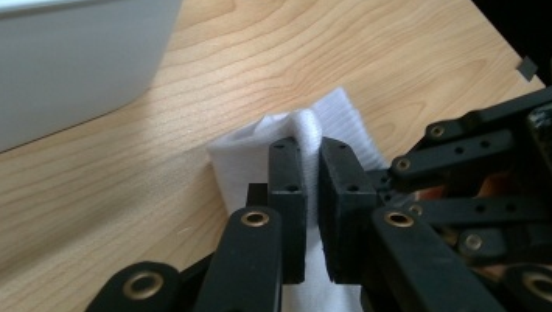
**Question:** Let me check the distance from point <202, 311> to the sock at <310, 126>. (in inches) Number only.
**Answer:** 3.4

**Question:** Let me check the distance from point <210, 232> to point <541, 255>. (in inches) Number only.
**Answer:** 6.6

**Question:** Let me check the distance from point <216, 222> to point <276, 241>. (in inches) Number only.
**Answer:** 6.2

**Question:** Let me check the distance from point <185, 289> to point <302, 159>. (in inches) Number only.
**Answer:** 2.6

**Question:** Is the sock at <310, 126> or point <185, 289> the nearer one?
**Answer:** point <185, 289>

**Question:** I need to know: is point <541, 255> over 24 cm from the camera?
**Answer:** nope

